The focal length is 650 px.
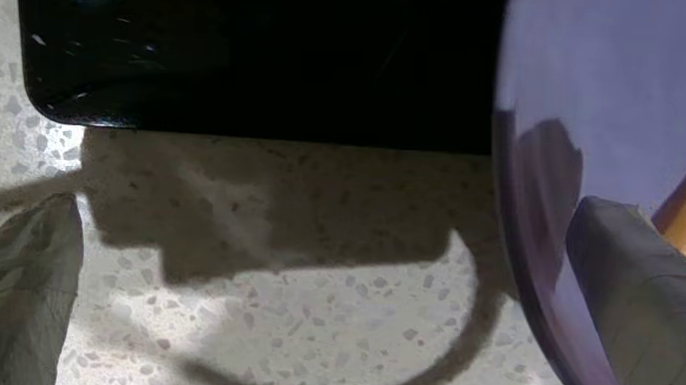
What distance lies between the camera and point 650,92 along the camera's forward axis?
0.13 m

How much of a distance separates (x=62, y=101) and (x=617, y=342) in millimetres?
109

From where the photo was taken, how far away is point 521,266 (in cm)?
12.1

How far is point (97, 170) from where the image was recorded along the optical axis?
5.30 inches

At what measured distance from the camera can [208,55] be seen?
12.6cm

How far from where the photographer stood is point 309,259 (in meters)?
0.15

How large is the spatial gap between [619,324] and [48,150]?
0.372 feet

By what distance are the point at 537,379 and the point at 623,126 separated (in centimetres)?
7.1

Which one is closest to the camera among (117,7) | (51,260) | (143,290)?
(51,260)

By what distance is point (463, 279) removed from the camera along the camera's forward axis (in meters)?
0.16

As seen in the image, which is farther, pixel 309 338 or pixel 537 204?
pixel 309 338

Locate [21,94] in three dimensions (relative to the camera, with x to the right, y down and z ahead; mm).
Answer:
(-66, -20, 127)

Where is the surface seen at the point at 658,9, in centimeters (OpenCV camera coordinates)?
(5.7, -3.3, 12.8)

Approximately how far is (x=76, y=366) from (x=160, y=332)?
0.02m

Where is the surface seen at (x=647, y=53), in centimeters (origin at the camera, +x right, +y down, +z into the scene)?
(5.6, -2.5, 13.0)

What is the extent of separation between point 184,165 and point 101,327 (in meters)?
0.05

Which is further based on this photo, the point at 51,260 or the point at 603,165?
the point at 603,165

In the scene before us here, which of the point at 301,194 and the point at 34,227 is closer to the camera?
the point at 34,227

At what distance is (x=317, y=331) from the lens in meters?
0.15

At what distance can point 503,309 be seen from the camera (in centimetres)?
16.1

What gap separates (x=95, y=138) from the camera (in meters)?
0.13

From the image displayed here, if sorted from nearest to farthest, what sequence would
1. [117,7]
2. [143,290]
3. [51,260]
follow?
[51,260] < [117,7] < [143,290]

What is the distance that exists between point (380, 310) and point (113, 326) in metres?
0.06
